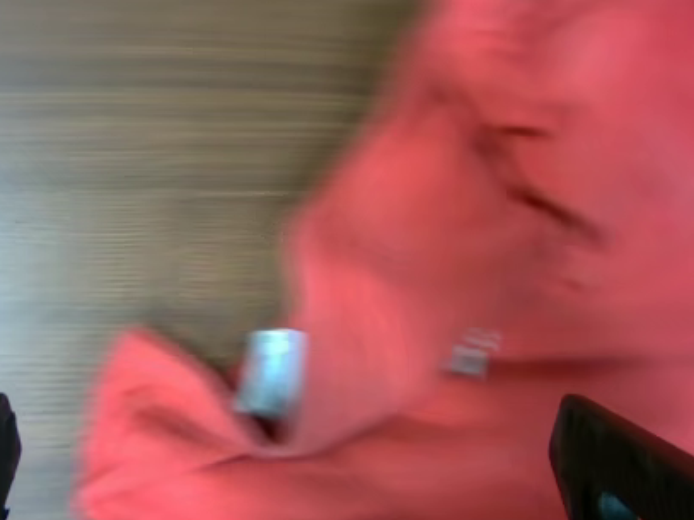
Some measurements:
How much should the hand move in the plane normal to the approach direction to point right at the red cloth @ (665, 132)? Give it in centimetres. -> 16.7 centimeters to the right; 0.3 centimeters up
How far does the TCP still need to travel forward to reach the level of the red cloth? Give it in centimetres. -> 16.5 centimeters
